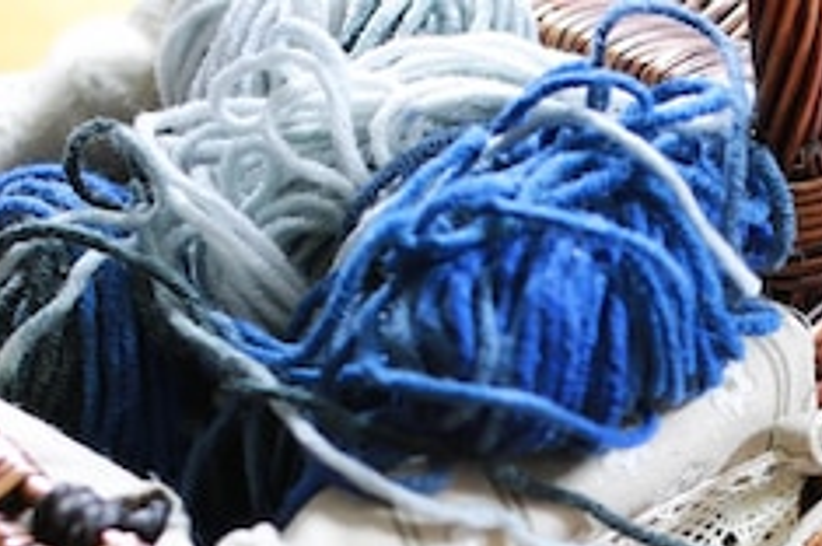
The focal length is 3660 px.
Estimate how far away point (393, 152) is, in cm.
75.0
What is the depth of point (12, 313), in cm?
75.4
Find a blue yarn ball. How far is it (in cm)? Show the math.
Location: (550, 274)
Edge pixels: (299, 386), (774, 169)
Apparent span = √((774 − 299)² + (386 − 169)²) = 522 px
True span ≈ 10.1 cm
Depth = focal length × true span ÷ apparent span = 3660 × 10.1 ÷ 522 = 70.8 cm
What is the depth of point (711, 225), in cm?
72.6
